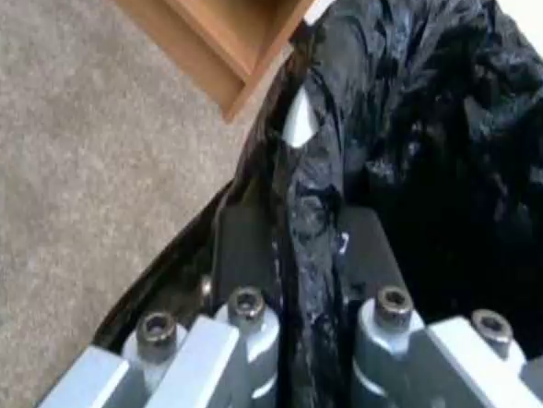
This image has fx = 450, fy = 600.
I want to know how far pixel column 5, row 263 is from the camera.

The camera is 36 centimeters from pixel column 5, row 263.

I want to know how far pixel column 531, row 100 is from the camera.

The camera is 18 centimeters from pixel column 531, row 100.

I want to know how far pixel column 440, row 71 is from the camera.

The camera is 18 centimeters from pixel column 440, row 71.

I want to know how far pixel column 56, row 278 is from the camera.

The camera is 38 centimeters from pixel column 56, row 278.

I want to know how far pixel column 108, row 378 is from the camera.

The camera is 7 centimeters from pixel column 108, row 378.

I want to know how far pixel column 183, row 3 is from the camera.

The camera is 59 centimeters from pixel column 183, row 3.

